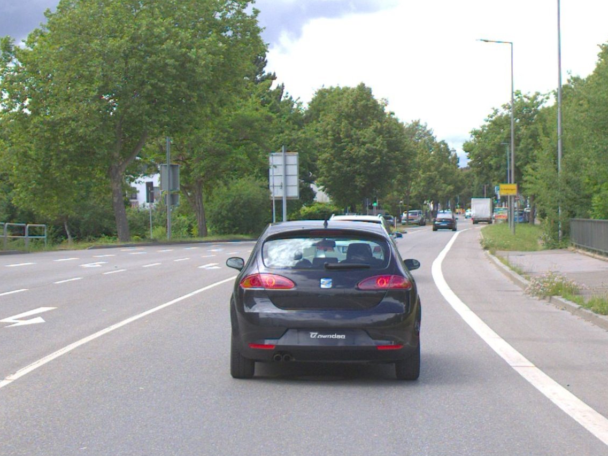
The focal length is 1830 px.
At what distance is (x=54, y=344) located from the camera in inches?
778

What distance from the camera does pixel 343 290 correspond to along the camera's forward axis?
611 inches

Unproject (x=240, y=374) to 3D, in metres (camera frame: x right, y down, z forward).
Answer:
(-0.58, 1.32, 16.64)

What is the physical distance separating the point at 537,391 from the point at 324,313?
190 cm

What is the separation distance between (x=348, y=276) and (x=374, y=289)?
25 cm

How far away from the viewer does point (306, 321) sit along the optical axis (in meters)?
15.6

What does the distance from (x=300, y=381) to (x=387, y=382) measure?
2.51 feet

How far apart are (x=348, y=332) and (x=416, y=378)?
1.06 meters

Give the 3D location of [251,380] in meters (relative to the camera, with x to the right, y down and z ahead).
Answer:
(-0.46, 1.32, 15.95)

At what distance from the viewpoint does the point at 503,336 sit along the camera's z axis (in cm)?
2165

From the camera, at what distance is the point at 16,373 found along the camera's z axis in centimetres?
1637

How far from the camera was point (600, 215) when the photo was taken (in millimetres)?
58240

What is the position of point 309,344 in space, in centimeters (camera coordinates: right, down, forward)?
(5, 97, 1552)

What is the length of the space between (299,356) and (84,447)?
174 inches

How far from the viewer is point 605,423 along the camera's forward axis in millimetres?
13055

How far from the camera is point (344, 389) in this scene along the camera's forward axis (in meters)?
15.3

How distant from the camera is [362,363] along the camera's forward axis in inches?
620
